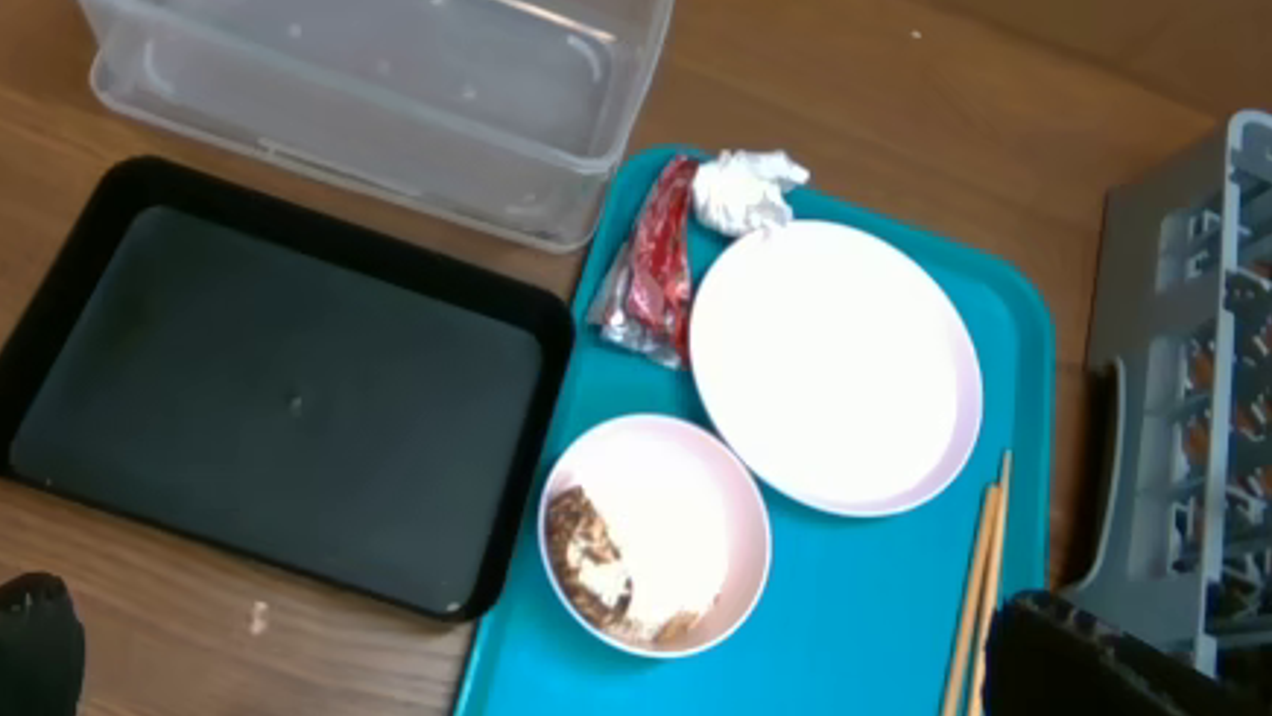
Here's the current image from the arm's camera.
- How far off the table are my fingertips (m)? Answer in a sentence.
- The drop is 0.413 m.
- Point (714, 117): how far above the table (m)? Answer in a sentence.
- It's 0.000 m up.
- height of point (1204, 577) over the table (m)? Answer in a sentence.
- Its height is 0.100 m.
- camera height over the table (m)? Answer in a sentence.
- It's 0.512 m up.
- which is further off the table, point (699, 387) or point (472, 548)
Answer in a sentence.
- It's point (699, 387).
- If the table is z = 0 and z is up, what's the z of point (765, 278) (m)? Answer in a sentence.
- It's 0.016 m up.
